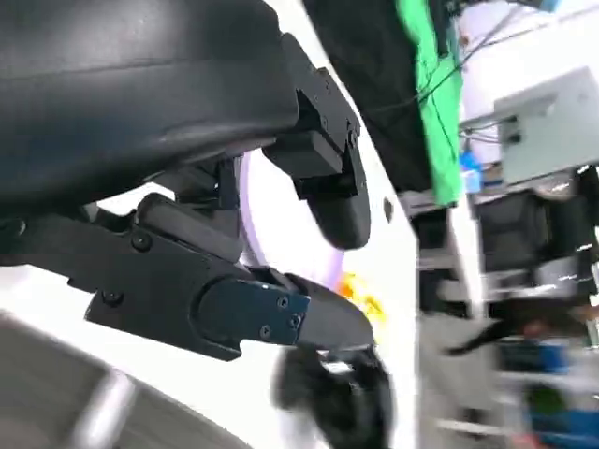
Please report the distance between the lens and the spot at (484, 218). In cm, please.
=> About 203.2 cm
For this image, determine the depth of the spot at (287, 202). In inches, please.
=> About 16.3 in
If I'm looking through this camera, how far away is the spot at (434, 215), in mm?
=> About 1573 mm
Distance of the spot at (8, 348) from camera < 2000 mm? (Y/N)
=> Y
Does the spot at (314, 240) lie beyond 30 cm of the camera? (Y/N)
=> Y
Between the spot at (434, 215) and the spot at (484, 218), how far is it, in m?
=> About 0.635 m
